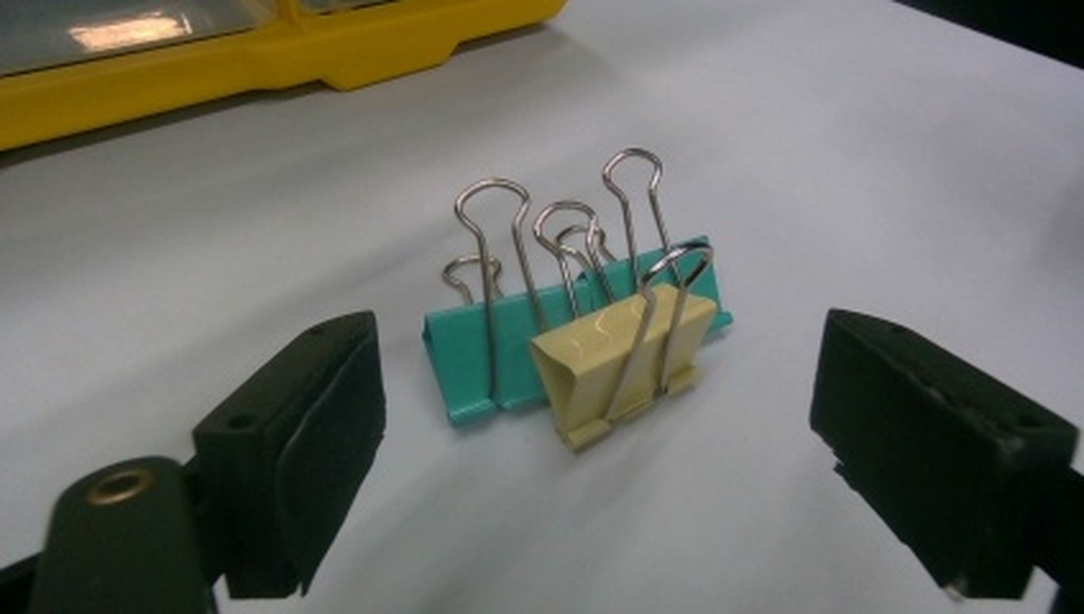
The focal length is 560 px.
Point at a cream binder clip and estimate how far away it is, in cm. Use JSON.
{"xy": [614, 356], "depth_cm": 12.5}
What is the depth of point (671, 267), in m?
0.15
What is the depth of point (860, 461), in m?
0.08
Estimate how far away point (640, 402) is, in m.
0.14
